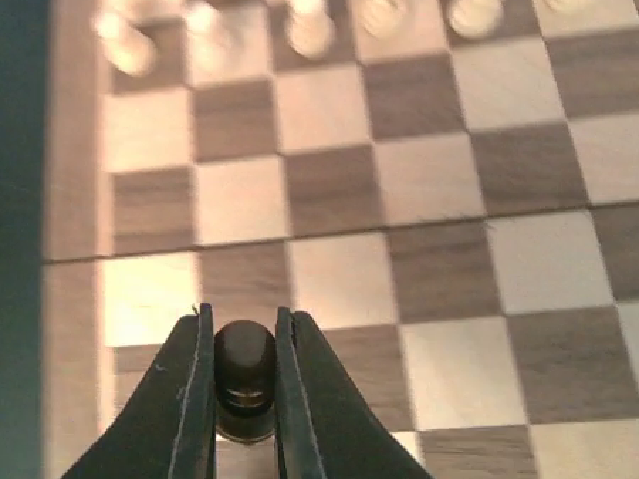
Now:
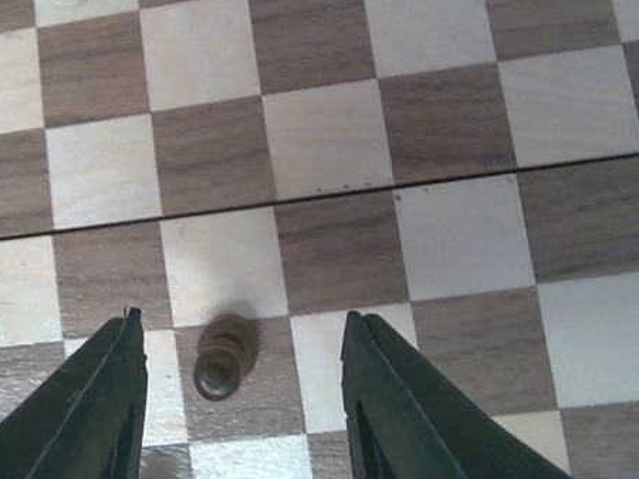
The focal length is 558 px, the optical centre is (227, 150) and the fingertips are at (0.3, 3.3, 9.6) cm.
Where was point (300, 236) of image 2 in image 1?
[407, 256]
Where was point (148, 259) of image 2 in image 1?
[277, 272]
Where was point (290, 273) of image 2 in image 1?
[399, 287]
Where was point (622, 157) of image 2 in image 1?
out of view
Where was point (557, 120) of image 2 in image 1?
[621, 167]
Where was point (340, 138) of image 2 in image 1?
[438, 178]
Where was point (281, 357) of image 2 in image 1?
[393, 360]
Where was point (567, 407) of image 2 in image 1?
out of view
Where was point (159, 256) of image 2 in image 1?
[287, 270]
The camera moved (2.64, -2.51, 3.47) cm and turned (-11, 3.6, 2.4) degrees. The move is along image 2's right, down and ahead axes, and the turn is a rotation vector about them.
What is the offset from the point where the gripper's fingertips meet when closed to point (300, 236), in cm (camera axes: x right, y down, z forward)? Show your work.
In image 1: (407, 256)
Lens distortion: small
With the camera's turn undone = (407, 256) rotated by (11, -3.6, -2.4) degrees = (368, 140)
Disparity in y = 140 - 236 = -96 px
Pixels from centre = 140 - 150 = -10 px
Depth = (focal length * move down - pixels from centre * move ahead) / disparity = (558 * (-2.51) - (-10) * 3.47) / (-96) = (-1400.58 - (-34.7)) / (-96) = -1365.88 / (-96) = 14.2 cm
Right of the camera = (x - centre x) * depth / focal length = (300 - 227) * 14.2 / 558 = 1.9 cm
Down from the camera = (y - centre y) * depth / focal length = (236 - 150) * 14.2 / 558 = 2.2 cm
From the fingertips = (right, down, depth) - fingertips = (1.9, 2.2, 14.2) - (0.3, 3.3, 9.6) = (1.6, -1.1, 4.6) cm
Would closing now pinch that exact spot? no
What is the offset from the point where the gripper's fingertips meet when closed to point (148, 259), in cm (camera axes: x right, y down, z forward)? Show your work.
In image 1: (277, 272)
Lens distortion: small
With the camera's turn undone = (277, 272) rotated by (11, -3.6, -2.4) degrees = (244, 161)
Disparity in y = 161 - 259 = -98 px
Pixels from centre = 161 - 150 = 11 px
Depth = (focal length * move down - pixels from centre * move ahead) / disparity = (558 * (-2.51) - 11 * 3.47) / (-98) = (-1400.58 - 38.17) / (-98) = -1438.75 / (-98) = 14.7 cm
Right of the camera = (x - centre x) * depth / focal length = (148 - 227) * 14.7 / 558 = -2.1 cm
Down from the camera = (y - centre y) * depth / focal length = (259 - 150) * 14.7 / 558 = 2.9 cm
From the fingertips = (right, down, depth) - fingertips = (-2.1, 2.9, 14.7) - (0.3, 3.3, 9.6) = (-2.4, -0.4, 5.1) cm
Would closing now pinch that exact spot? no
